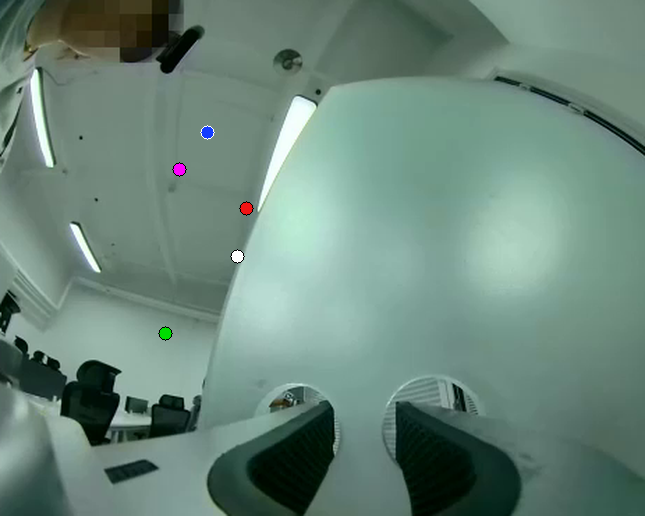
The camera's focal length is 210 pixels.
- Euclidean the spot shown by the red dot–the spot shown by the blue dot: 1.15 m
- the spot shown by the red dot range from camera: 3.08 m
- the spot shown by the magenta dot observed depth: 2.56 m
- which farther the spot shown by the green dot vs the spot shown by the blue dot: the spot shown by the green dot
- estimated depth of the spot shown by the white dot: 3.78 m
